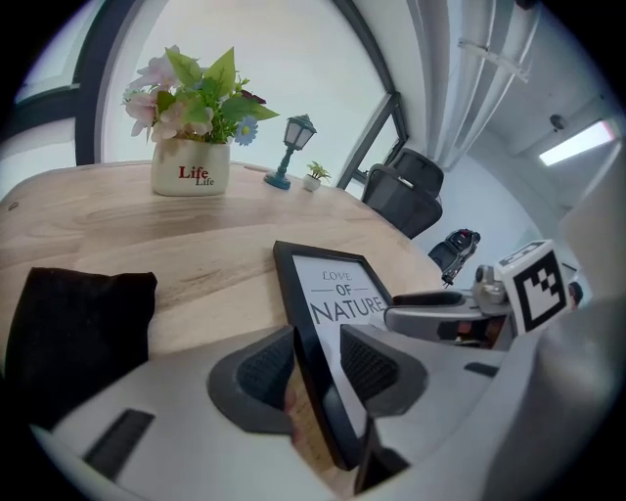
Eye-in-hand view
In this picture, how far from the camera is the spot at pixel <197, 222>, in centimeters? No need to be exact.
14 centimeters
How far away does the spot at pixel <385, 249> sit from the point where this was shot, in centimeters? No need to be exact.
39 centimeters
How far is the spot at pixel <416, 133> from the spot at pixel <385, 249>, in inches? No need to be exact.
79 inches
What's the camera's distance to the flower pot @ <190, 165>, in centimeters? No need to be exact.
14 centimeters
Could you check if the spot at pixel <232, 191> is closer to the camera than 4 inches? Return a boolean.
False
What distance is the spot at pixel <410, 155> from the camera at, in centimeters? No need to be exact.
63 centimeters
